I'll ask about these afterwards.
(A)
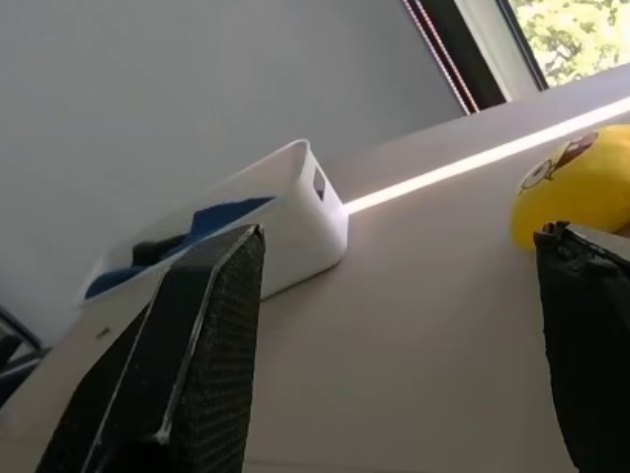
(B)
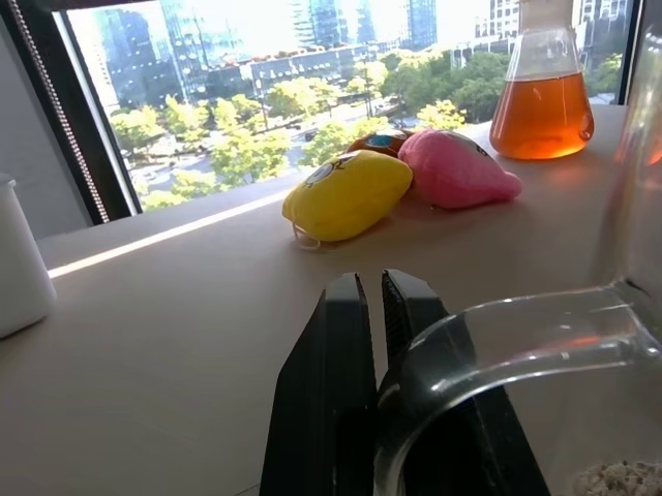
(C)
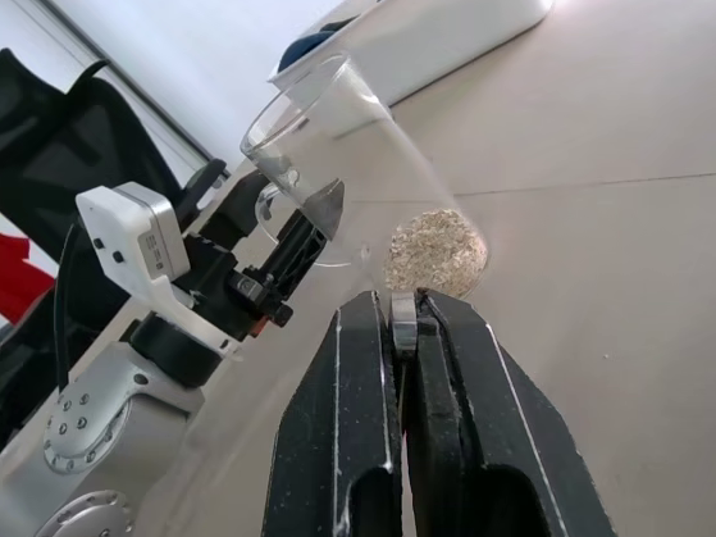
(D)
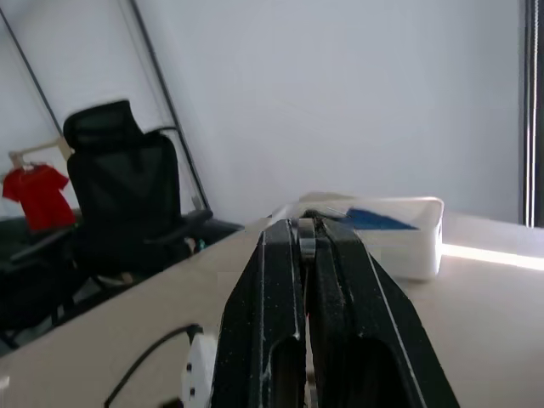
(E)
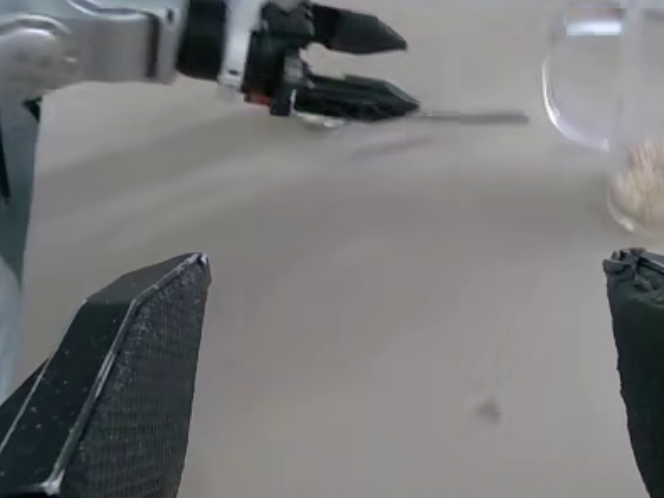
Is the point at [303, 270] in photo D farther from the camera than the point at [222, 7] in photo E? nope
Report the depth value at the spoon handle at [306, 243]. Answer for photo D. around 7.7 centimetres
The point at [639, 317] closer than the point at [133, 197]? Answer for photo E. yep
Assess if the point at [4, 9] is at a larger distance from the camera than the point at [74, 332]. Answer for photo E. yep
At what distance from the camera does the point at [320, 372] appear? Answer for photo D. around 6.5 centimetres
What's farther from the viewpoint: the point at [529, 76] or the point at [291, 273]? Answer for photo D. the point at [529, 76]
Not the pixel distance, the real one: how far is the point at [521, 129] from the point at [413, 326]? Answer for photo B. around 36.7 centimetres
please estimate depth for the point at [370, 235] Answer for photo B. around 30.5 centimetres
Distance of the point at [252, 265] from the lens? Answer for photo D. around 7.3 centimetres
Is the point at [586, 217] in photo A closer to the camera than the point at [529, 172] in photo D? yep
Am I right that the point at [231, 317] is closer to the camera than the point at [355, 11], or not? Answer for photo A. yep
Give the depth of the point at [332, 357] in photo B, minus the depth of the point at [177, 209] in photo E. -30.0 centimetres
